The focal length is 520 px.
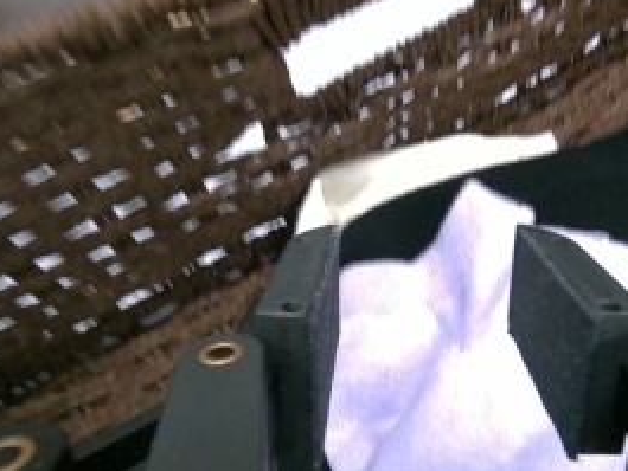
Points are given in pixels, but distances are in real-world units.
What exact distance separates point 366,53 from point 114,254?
10.5 centimetres

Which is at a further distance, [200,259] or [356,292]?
[200,259]

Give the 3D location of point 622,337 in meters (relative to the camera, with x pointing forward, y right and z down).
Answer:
(0.066, 0.042, 0.014)

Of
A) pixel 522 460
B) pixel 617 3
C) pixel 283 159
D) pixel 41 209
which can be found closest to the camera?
pixel 522 460

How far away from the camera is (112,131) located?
5.70 inches

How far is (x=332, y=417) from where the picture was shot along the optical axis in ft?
0.51

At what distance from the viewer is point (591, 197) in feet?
0.55

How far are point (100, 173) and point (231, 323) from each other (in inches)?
2.88

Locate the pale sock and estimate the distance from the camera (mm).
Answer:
(463, 417), 136 mm

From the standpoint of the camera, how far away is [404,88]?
0.604ft

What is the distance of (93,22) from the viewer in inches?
4.92

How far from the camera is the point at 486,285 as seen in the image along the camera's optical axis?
0.483 ft

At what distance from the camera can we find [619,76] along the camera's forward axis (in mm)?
227

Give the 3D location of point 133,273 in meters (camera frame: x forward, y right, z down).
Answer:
(0.186, -0.062, 0.013)

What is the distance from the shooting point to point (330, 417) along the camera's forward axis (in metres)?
0.16

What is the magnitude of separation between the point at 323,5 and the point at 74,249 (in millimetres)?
105

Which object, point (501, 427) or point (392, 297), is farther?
point (392, 297)

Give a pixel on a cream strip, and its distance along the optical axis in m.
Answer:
(415, 173), 0.189 m
